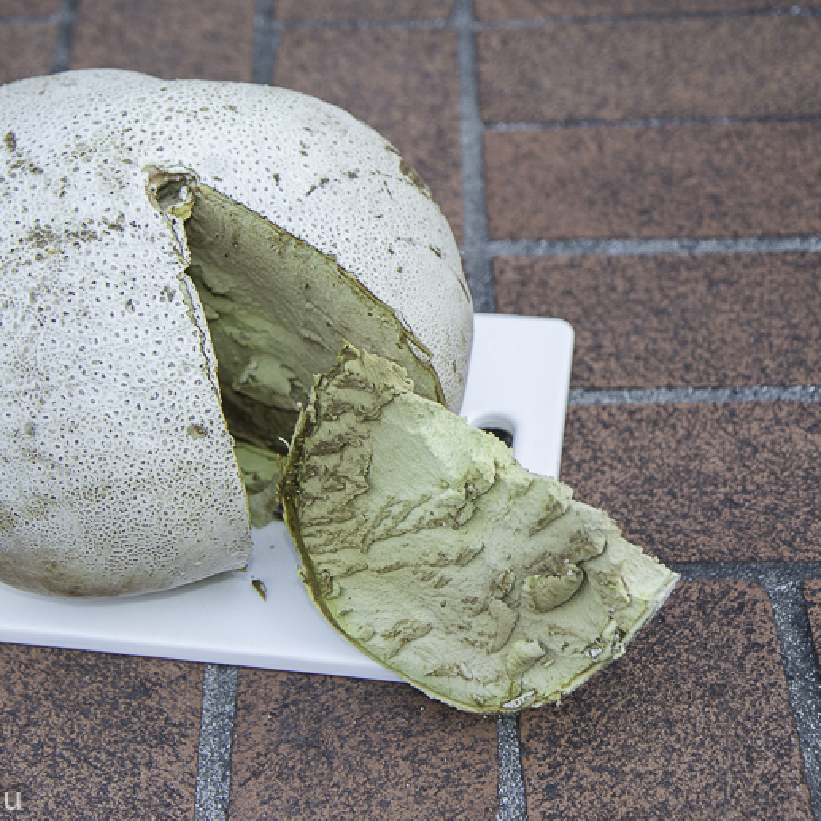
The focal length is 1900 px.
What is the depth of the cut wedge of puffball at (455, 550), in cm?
65.1
